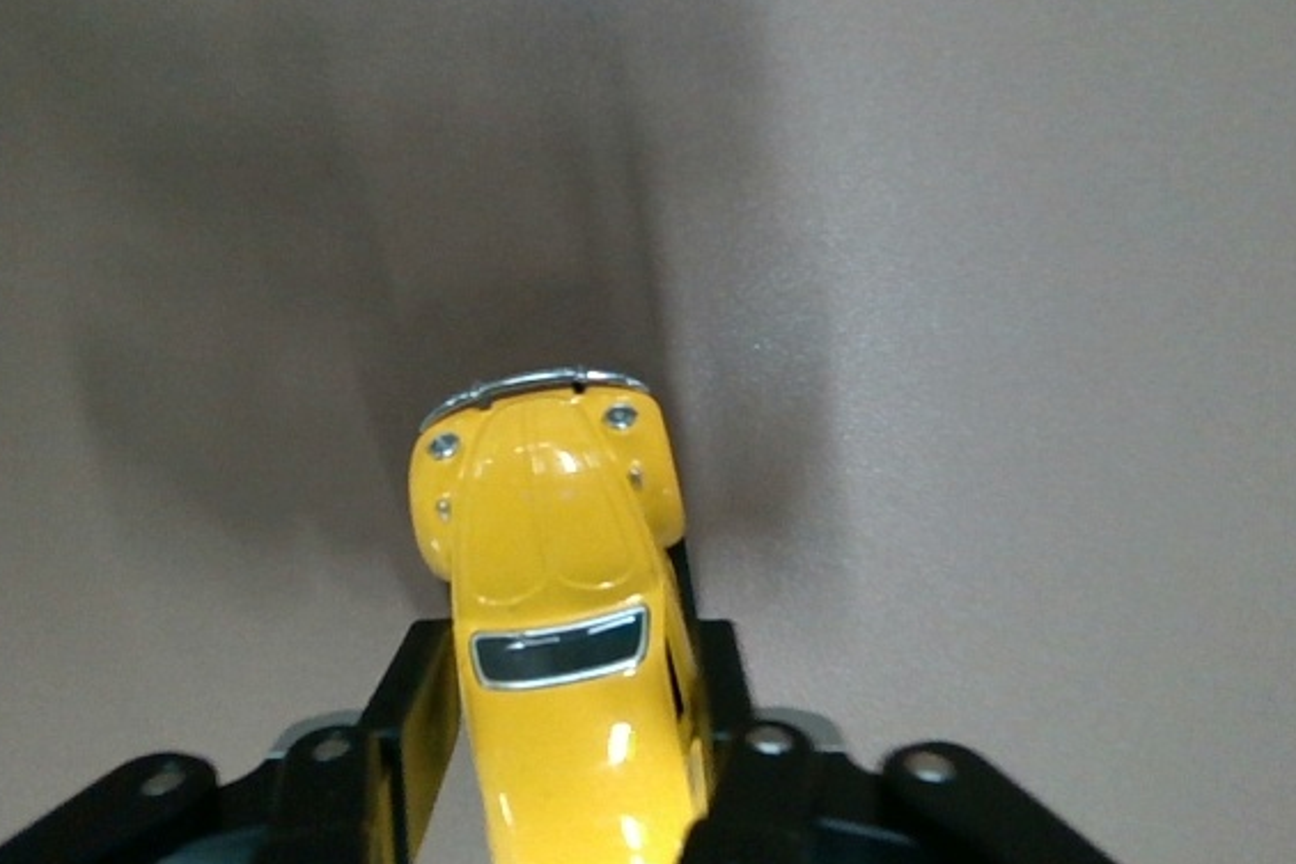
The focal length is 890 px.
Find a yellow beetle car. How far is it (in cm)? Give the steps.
Location: (547, 500)
Edge pixels: (458, 652), (681, 611)
Size in the image = sqrt((681 - 458)^2 + (652 - 611)^2) = 227 px
Real size: about 3.4 cm
Depth = focal length * real size / size in the image = 890 * 3.4 / 227 = 13.3 cm
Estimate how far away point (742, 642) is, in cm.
16.9
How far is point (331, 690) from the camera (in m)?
0.17
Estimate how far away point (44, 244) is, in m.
0.16
